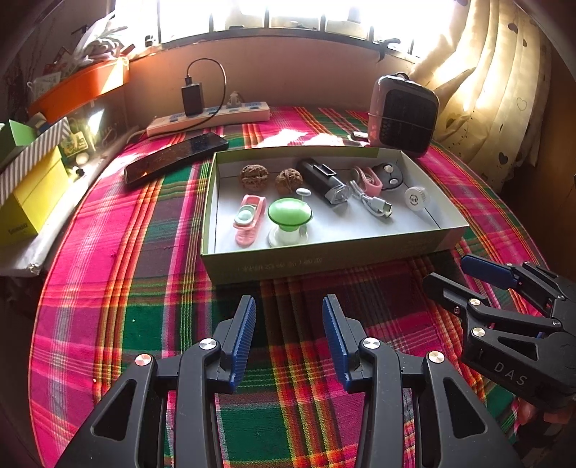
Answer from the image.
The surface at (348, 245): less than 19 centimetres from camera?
yes

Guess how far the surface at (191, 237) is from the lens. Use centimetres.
It's about 18.8 centimetres away.

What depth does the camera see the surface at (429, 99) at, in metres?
The surface at (429, 99) sits about 0.236 metres away.

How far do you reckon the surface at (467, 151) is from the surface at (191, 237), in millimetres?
My estimate is 845 millimetres.

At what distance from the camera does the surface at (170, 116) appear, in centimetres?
The surface at (170, 116) sits about 37.3 centimetres away.

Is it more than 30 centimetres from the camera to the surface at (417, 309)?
no

